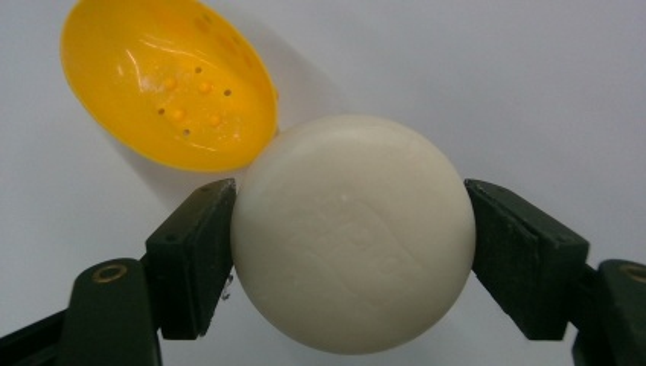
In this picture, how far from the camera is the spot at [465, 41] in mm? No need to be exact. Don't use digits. Two hundred ten millimetres.
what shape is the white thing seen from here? it looks round, like a circle.
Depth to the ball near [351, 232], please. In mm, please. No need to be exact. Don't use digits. Seventy millimetres.
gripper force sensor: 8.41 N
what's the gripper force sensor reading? it's reading 8.41 N.
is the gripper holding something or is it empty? it's holding something between its jaws.
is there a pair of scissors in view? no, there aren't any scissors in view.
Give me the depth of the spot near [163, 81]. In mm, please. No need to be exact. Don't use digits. One hundred eighty-six millimetres.
